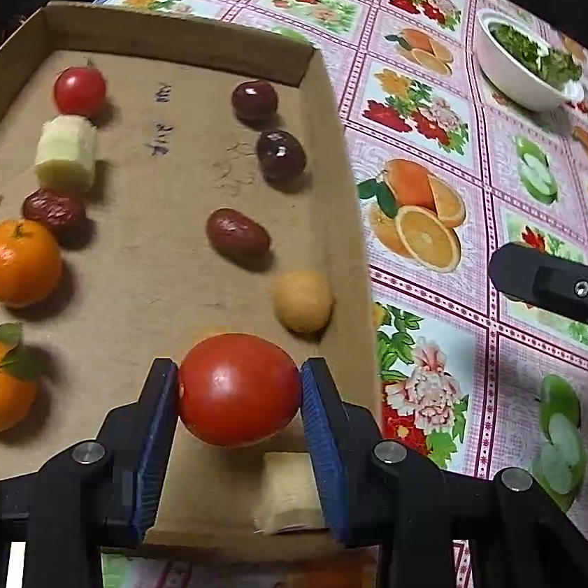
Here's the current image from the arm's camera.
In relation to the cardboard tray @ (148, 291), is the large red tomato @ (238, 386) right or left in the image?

right

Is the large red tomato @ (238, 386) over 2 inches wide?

no

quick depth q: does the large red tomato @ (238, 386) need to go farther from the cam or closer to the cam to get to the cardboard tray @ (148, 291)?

farther

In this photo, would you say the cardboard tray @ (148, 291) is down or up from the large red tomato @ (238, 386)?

up

